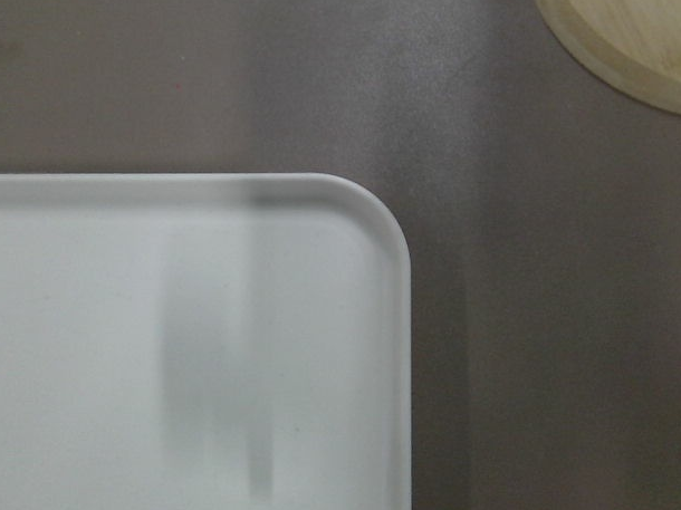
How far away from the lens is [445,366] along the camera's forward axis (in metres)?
0.177

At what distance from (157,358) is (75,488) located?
5.1cm

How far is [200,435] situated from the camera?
0.179 metres

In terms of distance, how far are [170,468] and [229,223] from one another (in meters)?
0.088

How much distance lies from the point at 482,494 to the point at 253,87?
6.66 inches

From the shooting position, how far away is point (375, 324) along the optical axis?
18.1 cm

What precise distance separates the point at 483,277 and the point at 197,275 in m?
0.104

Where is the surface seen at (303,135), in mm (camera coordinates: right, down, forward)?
(-14, -46, 198)

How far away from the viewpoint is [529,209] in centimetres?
18.5

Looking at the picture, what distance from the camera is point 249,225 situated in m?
0.193

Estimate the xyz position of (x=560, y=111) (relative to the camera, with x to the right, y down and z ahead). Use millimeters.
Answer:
(82, -54, 191)

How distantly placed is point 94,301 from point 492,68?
0.174 metres

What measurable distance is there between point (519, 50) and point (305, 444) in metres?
0.166

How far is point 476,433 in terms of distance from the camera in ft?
0.564

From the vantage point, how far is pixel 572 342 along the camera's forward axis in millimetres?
175

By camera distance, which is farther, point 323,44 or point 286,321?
point 323,44

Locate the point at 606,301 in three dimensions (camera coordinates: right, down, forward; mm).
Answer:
(92, 16, 176)

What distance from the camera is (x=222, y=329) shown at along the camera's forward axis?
18.6cm

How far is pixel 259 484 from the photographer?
0.174 meters

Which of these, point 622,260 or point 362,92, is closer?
point 622,260

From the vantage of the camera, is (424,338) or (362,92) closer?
(424,338)
